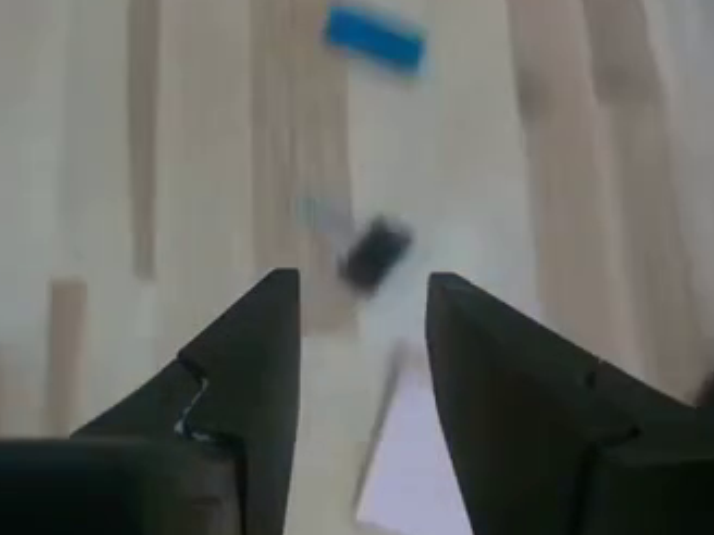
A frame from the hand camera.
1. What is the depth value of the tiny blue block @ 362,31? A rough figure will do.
Approximately 0.35 m.
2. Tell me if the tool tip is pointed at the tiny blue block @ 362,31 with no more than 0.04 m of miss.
Yep.
